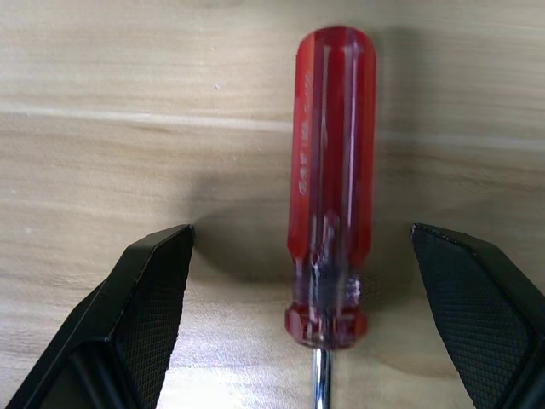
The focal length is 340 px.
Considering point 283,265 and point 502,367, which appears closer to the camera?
point 502,367

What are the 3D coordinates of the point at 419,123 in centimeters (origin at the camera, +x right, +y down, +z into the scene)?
(4.4, -2.4, 10.0)

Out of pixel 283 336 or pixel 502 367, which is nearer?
pixel 502 367

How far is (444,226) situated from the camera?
99mm

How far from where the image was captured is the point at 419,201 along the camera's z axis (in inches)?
3.92

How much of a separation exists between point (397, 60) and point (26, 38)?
118 millimetres

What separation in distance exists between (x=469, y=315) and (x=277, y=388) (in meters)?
0.06

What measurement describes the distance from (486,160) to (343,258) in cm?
5.5

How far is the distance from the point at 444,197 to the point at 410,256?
2.0 cm

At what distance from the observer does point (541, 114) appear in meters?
0.10

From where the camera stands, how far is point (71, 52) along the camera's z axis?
0.351ft

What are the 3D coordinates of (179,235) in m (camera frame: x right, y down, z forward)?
(-0.024, 0.008, 0.087)

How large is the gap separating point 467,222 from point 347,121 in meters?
0.05

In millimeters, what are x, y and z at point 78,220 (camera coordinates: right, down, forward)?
(-61, 5, 105)

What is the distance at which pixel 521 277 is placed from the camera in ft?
0.22

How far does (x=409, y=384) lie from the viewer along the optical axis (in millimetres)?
96

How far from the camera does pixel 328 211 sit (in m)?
0.09

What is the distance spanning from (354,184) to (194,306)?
0.06m

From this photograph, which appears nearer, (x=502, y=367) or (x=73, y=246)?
(x=502, y=367)

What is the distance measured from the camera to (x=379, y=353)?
0.10 metres

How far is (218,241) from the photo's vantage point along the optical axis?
0.10 m
